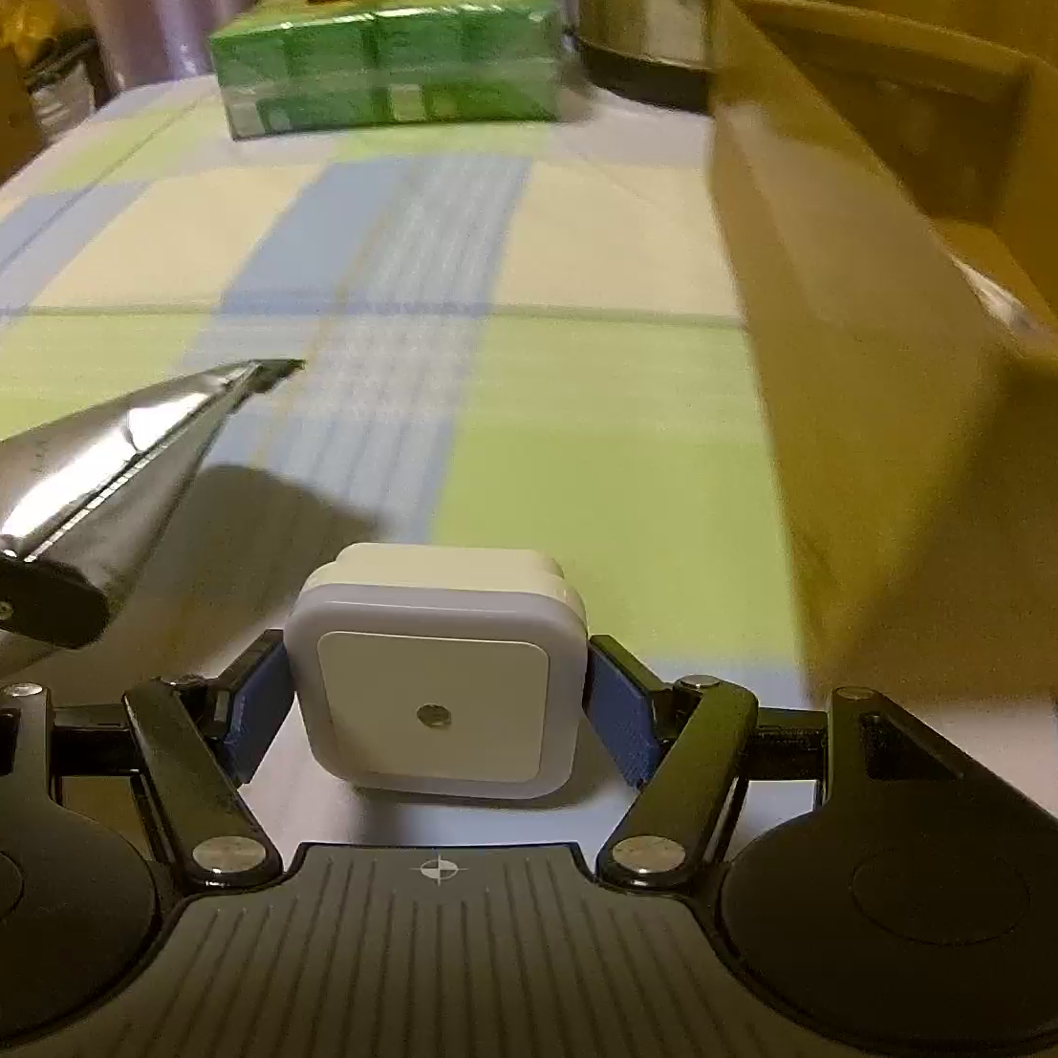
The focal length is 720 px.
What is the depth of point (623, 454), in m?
0.251
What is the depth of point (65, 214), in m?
0.470
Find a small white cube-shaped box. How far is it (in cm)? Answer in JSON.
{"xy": [437, 667], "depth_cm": 11.9}
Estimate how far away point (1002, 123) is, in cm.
28.6
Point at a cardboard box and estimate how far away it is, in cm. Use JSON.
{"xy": [994, 499], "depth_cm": 10.6}
